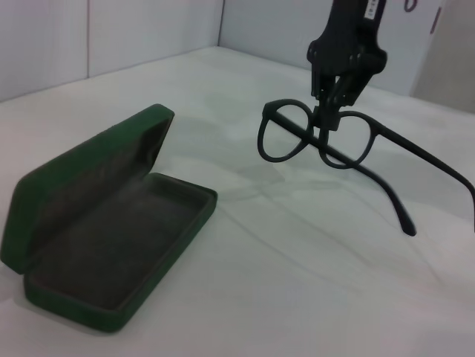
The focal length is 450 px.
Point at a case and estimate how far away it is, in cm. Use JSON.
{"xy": [105, 246], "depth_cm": 30.7}
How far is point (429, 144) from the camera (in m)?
0.615
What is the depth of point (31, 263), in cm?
25.9
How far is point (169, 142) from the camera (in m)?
0.488
